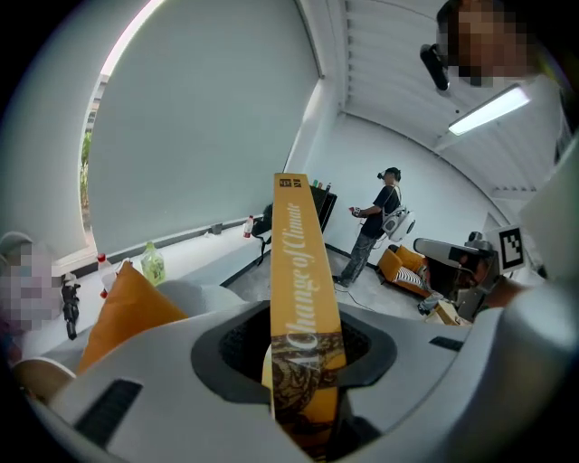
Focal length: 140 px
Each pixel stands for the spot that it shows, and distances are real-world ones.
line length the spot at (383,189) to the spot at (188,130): 180 centimeters
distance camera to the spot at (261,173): 124 centimeters
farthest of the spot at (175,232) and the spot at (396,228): the spot at (396,228)
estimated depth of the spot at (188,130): 47 centimeters
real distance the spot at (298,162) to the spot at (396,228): 139 centimeters
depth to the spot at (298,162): 161 centimeters
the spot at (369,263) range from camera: 252 centimeters
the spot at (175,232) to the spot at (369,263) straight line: 300 centimeters
